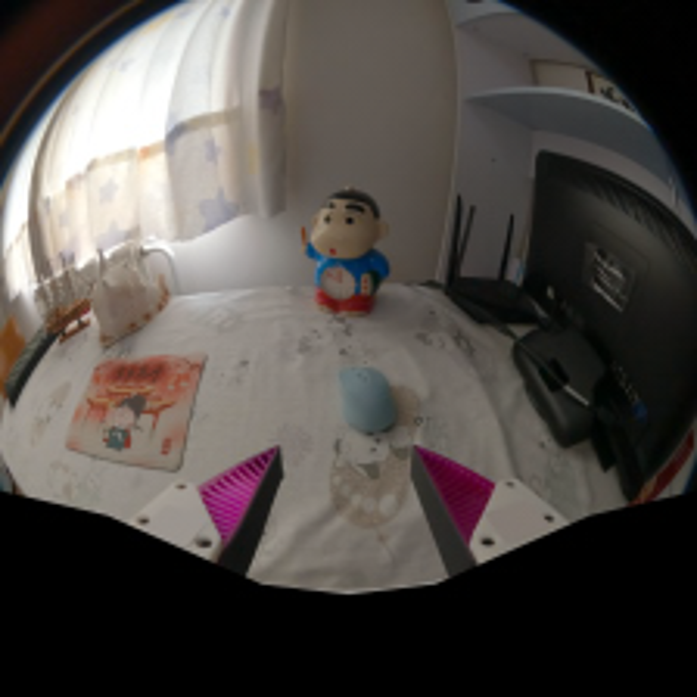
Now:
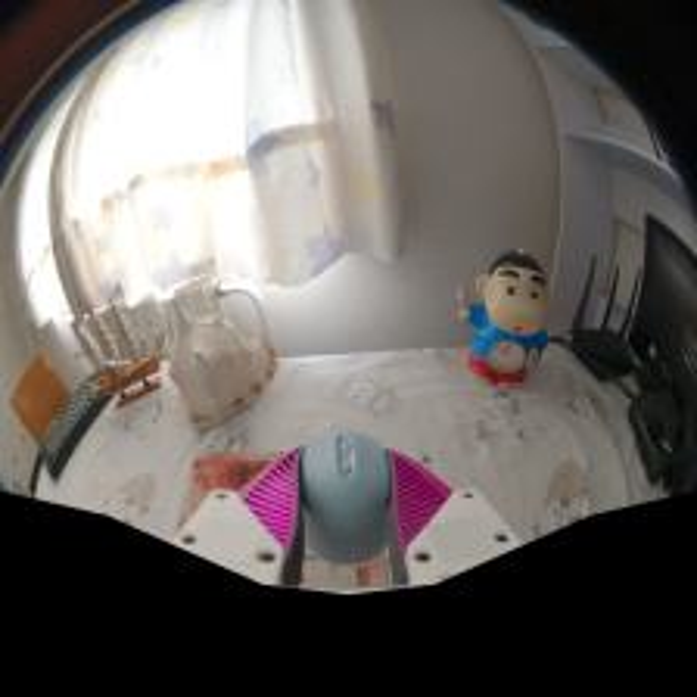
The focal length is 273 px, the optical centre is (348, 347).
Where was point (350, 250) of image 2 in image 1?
[244, 211]
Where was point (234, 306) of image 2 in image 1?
[154, 263]
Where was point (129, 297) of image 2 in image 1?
[78, 261]
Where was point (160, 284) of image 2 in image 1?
[101, 248]
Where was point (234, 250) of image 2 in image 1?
[153, 215]
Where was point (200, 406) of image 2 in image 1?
[106, 328]
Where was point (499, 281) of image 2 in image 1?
[322, 214]
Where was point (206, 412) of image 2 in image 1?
[110, 332]
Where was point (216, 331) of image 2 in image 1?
[122, 270]
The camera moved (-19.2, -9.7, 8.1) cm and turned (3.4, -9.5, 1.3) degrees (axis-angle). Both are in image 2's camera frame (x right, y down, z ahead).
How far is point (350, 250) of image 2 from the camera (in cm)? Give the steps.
In image 1: (244, 211)
Lens distortion: too large to triangulate
Depth by eye ≈ 61.8 cm
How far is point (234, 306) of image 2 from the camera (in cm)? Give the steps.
In image 1: (154, 263)
Lens distortion: too large to triangulate
Depth by eye ≈ 69.2 cm
